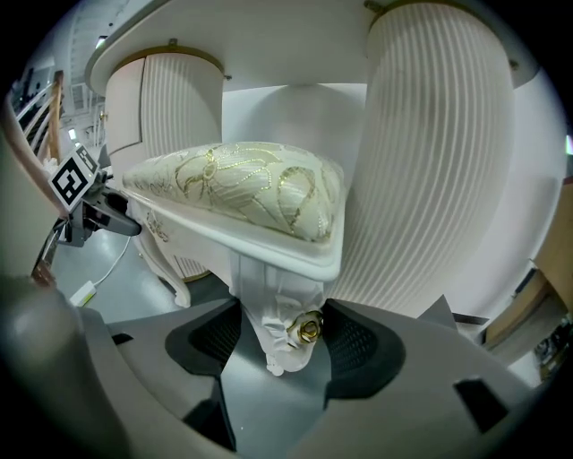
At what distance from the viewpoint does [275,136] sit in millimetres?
489

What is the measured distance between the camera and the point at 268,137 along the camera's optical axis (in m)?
0.498

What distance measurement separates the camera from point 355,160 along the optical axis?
38.4cm

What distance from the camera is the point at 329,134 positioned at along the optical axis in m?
0.410

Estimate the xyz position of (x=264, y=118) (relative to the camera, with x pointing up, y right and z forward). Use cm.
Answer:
(47.6, -8.9, 45.9)

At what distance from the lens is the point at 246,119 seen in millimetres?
449

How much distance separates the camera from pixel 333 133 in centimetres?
40.4

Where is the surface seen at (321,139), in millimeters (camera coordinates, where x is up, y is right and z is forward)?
(345, 133, 430)

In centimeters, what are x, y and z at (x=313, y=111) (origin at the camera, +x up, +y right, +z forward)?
(44.4, 10.2, 38.9)

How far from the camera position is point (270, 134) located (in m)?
0.487

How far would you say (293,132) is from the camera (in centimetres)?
45.6

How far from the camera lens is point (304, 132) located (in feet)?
1.446

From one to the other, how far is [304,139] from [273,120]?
6.23 inches
